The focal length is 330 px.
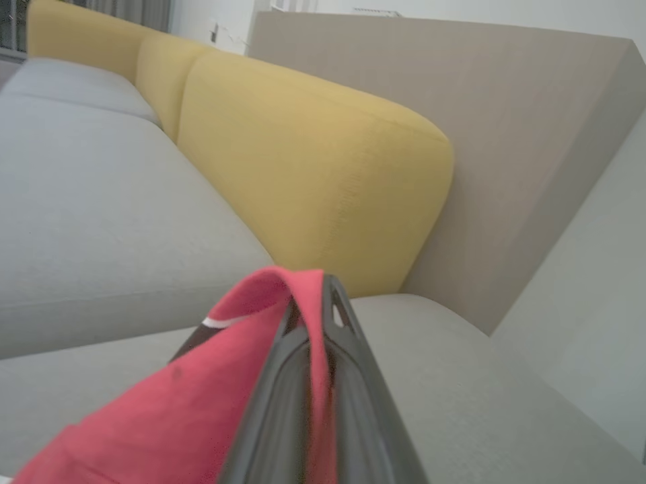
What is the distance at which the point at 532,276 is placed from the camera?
798 millimetres

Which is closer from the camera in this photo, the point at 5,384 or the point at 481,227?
the point at 5,384

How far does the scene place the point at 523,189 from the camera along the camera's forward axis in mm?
624

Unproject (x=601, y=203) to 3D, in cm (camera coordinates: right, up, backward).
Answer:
(59.7, 8.3, -69.8)

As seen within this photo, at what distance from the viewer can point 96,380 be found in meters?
0.277

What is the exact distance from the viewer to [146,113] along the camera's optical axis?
140.6cm

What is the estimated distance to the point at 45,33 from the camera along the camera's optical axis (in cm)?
191.5

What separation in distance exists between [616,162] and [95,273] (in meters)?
0.973

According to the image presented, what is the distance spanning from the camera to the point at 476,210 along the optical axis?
27.17 inches

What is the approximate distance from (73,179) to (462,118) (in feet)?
2.602

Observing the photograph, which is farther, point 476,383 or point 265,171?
point 265,171

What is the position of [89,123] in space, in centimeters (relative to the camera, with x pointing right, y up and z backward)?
(-67.4, 34.5, -93.4)

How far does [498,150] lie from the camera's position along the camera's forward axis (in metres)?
0.662

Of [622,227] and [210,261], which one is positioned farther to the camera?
[622,227]

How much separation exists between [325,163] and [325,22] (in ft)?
2.623

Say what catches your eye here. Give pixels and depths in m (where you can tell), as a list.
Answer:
- garment (189, 411)
- beige panel (492, 135): 0.672 m
- yellow back cushion (303, 161): 0.641 m

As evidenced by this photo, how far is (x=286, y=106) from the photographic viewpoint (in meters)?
0.722

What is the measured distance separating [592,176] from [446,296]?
385 millimetres
